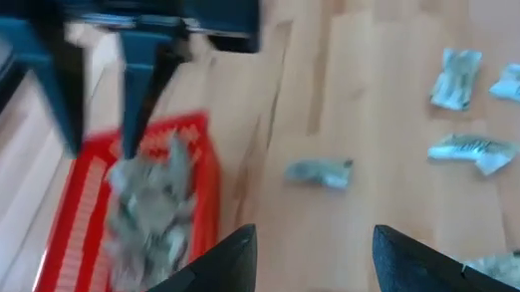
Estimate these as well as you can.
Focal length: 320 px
**A vertical line starts at the photo's centre and slides sideways. To reach a side edge without ever crossing the red latticed basket located at column 72, row 280, which way should it slide, left or right?
A: left
B: right**
B

**If you counted objects on each side of the photo's vertical midline, which side's count, left or right, would include the crinkly wrapper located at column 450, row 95?
A: left
B: right**
B

**Nudging the red latticed basket located at column 72, row 280 so it sits nearer the image's vertical centre line means moving it which way, right or left?
A: left
B: right**
B

